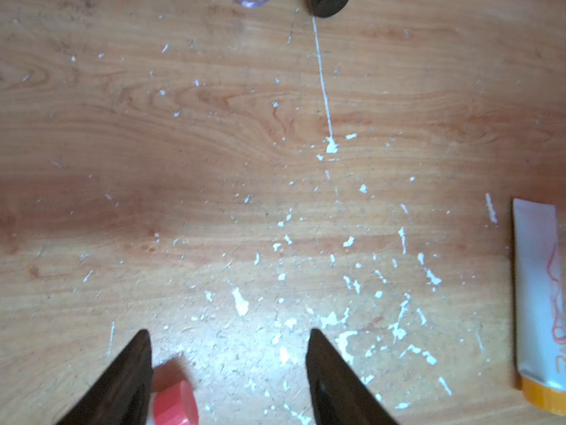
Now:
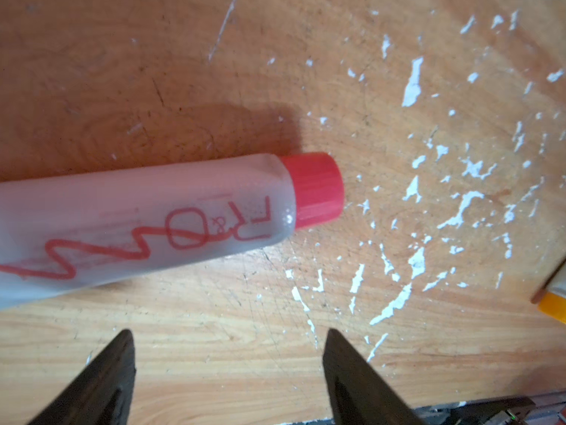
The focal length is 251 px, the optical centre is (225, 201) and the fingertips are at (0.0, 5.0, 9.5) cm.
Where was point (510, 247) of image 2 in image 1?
[428, 353]
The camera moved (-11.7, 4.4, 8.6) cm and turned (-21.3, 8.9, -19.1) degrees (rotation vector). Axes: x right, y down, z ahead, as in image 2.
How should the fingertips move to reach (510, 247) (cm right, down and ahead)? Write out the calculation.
Match in image 1: (428, 353)
Lens distortion: small
Corrected for the turn = (428, 353) rotated by (21.3, -8.9, 19.1) degrees = (314, 276)
Disparity in x = 314 − 510 = -196 px
Pixels from centre = 314 − 225 = 89 px
Depth = (focal length × move right − pixels from centre × move ahead) / disparity = (251 × (-11.7) − 89 × 8.6) / (-196) = (-2936.7 − 765.4) / (-196) = -3702.1 / (-196) = 18.9 cm
Right of the camera ≈ 21.5 cm
Down from the camera ≈ 3.3 cm
Offset = (right, down, depth) − fingertips = (21.5, 3.3, 18.9) − (0.0, 5.0, 9.5) = (21.5, -1.7, 9.4) cm
Between the fingers? no
